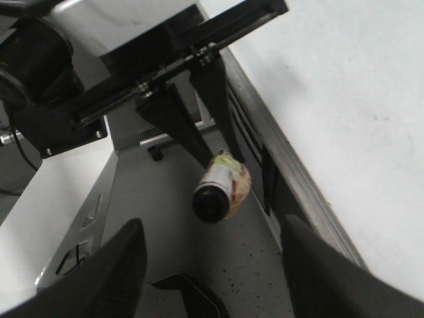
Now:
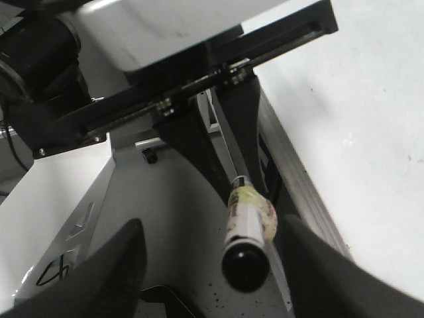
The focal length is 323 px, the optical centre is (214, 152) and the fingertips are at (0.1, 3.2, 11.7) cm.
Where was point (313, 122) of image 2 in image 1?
[290, 97]
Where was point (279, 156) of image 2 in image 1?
[263, 130]
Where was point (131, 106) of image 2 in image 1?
[116, 93]
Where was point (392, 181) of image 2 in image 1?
[363, 140]
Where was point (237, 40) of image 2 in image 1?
[199, 26]
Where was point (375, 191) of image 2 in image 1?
[349, 150]
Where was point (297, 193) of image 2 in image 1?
[282, 162]
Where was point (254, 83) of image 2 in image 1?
[218, 62]
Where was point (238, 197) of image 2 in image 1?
[214, 161]
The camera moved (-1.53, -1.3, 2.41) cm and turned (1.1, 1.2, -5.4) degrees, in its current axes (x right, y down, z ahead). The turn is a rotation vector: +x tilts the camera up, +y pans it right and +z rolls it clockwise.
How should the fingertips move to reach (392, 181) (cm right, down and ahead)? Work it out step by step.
In image 1: (363, 140)
Lens distortion: small
Without the rotation = (363, 140) rotated by (-1.1, -1.2, 5.4) degrees = (355, 160)
Shift in x = 355 - 392 = -37 px
Pixels from centre = 355 - 214 = 141 px
Depth = (focal length · move right - pixels from centre · move ahead) / shift = (323 · (-1.53) - 141 · 2.41) / (-37) = (-494.19 - 339.81) / (-37) = -834 / (-37) = 22.5 cm
Right of the camera ≈ 12.2 cm
Down from the camera ≈ 2.0 cm
From the fingertips = (right, down, depth) - fingertips = (12.2, 2.0, 22.5) - (0.1, 3.2, 11.7) = (12.1, -1.2, 10.8) cm
Between the fingers? no
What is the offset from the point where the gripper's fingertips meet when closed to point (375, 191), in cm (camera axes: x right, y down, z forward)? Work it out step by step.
In image 1: (349, 150)
Lens distortion: small
Without the rotation = (349, 150) rotated by (-1.1, -1.2, 5.4) degrees = (340, 168)
Shift in x = 340 - 375 = -35 px
Pixels from centre = 340 - 214 = 126 px
Depth = (focal length · move right - pixels from centre · move ahead) / shift = (323 · (-1.53) - 126 · 2.41) / (-35) = (-494.19 - 303.66) / (-35) = -797.85 / (-35) = 22.8 cm
Right of the camera ≈ 11.2 cm
Down from the camera ≈ 2.7 cm
From the fingertips = (right, down, depth) - fingertips = (11.2, 2.7, 22.8) - (0.1, 3.2, 11.7) = (11.1, -0.5, 11.1) cm
Between the fingers? no
